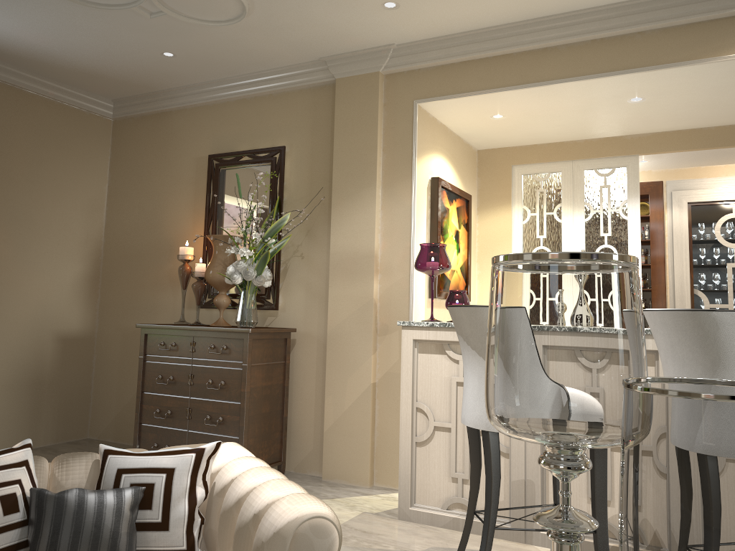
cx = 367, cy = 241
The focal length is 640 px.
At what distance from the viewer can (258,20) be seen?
10.7 feet

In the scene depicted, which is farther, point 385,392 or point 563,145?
point 563,145

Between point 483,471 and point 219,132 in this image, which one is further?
point 219,132

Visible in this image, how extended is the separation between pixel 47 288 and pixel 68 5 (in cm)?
188

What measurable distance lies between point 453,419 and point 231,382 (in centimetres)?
122

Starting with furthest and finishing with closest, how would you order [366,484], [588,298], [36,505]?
[366,484] → [36,505] → [588,298]

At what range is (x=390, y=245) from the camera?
348cm

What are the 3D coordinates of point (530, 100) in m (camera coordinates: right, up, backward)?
(0.88, 0.76, -3.43)

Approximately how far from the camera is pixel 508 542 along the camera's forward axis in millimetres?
2567

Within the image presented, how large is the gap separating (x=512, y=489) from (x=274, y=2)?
8.02 feet

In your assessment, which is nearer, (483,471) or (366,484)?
(483,471)

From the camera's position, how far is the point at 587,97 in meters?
3.35

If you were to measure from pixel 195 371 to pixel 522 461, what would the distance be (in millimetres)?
1795

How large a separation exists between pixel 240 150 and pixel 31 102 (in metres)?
1.38

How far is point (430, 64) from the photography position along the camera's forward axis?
136 inches

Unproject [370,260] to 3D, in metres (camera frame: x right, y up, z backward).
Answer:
(0.01, -0.10, -3.46)

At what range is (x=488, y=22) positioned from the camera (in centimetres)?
324

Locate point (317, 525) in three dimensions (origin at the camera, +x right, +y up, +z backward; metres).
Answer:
(-0.09, -0.51, -1.14)

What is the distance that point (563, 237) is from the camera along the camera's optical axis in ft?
13.5

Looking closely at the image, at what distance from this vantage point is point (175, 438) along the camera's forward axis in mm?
3458

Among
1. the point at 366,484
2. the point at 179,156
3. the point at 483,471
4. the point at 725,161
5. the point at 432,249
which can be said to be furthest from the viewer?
the point at 725,161

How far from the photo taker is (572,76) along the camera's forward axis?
3.13 metres

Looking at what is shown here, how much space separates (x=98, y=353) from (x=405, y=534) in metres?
2.76
